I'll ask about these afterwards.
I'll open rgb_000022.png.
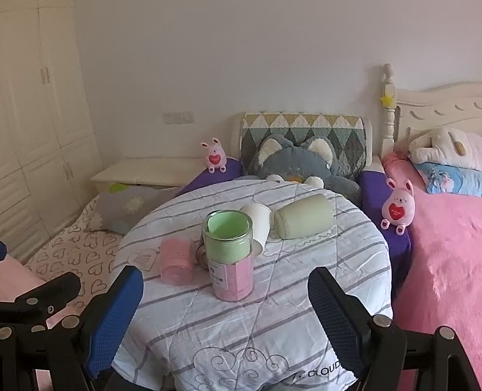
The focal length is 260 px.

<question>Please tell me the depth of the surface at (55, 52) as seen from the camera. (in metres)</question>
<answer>1.422 m.</answer>
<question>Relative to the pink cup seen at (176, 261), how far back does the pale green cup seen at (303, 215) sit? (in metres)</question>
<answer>Approximately 0.090 m.</answer>
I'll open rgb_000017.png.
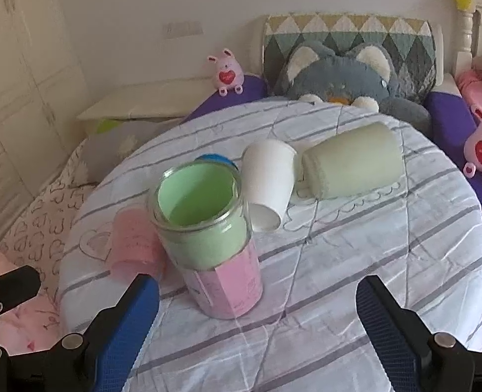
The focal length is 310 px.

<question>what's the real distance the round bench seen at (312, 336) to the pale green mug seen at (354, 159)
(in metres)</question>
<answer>The distance is about 0.192 m.</answer>
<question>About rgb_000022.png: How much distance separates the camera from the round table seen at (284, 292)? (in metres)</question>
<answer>It's about 0.377 m away.</answer>
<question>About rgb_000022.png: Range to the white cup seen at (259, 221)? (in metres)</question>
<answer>0.477 m or so.</answer>
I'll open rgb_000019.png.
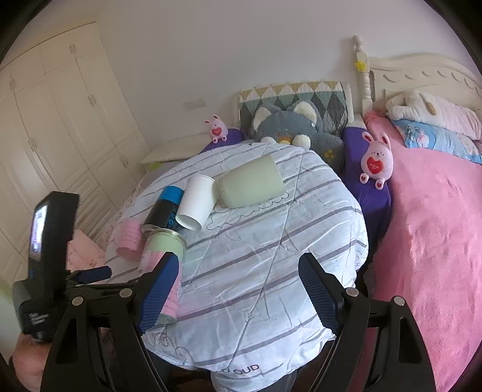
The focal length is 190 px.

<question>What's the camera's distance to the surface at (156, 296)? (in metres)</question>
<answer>0.080 m, roughly.</answer>
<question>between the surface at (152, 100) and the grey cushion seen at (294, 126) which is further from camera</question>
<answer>The surface at (152, 100) is further.</answer>
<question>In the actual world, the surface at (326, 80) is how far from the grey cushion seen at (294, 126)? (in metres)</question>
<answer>Close to 0.448 m.</answer>
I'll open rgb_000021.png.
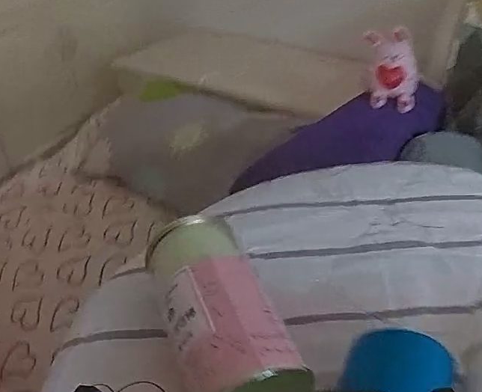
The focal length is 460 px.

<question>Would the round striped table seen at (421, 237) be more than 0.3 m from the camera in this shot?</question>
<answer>yes</answer>
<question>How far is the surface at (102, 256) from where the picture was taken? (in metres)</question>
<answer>Approximately 1.026 m.</answer>
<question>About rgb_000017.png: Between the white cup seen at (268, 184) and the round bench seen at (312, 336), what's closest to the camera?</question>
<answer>The round bench is nearer the lens.</answer>
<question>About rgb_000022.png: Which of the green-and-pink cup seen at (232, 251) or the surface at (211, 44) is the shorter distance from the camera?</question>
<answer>The nearer one is the green-and-pink cup seen at (232, 251).</answer>
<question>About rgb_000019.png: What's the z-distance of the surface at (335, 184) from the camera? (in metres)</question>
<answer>About 0.320 m from the camera.</answer>
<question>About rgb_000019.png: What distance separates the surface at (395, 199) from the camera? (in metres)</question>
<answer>Looks like 0.419 m.</answer>
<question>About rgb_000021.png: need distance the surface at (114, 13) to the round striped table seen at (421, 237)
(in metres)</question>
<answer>roughly 1.862 m</answer>
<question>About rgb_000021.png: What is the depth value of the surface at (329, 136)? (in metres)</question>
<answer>About 0.800 m from the camera.</answer>
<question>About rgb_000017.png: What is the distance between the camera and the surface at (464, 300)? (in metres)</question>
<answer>Its depth is about 0.218 m.</answer>
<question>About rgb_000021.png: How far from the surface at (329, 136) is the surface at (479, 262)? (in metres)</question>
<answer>Estimated: 0.488 m.</answer>
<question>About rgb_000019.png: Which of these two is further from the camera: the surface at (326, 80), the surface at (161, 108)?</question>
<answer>The farther one is the surface at (161, 108).</answer>
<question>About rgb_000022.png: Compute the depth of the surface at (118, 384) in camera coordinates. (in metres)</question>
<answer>Around 0.371 m.</answer>
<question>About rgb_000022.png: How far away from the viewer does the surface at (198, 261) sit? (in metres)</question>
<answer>0.432 m from the camera.</answer>
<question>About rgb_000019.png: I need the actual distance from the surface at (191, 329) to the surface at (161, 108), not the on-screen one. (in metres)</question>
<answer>Around 1.904 m.</answer>
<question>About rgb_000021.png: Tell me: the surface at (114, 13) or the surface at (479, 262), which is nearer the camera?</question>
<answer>The surface at (479, 262) is nearer the lens.</answer>
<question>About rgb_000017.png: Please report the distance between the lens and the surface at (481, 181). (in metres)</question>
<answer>0.503 m.</answer>
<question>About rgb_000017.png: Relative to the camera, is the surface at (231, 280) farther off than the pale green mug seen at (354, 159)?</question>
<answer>no</answer>
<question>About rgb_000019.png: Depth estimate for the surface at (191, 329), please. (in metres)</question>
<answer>0.197 m or so.</answer>
